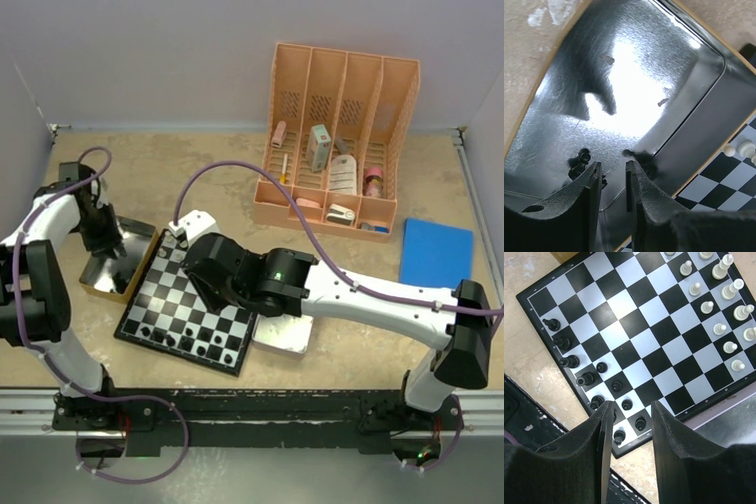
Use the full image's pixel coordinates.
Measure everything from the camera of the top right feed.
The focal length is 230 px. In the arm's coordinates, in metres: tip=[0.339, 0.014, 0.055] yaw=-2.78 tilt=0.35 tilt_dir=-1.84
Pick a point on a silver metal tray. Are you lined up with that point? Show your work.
Silver metal tray: pixel (639, 68)
Where the gripper would land: (608, 133)
Gap right in the picture ≈ 0.022 m
Gap up in the picture ≈ 0.053 m
Picture right, in the arm's axes = (cos(yaw), sin(yaw)) = (cos(-2.78), sin(-2.78)) = (-0.935, -0.354)
Picture up, in the arm's axes = (-sin(yaw), cos(yaw)) = (0.354, -0.935)
Move = gap right · picture right + gap up · picture up = 0.022 · (-0.935, -0.354) + 0.053 · (0.354, -0.935) = (-0.002, -0.057) m
Target = tip + move = (0.339, 0.014) + (-0.002, -0.057) = (0.337, -0.043) m
Distance to move = √((-0.002)² + (-0.057)²) = 0.057 m
Lined up (within 0.02 m)? 0.057 ≥ 0.02, so no
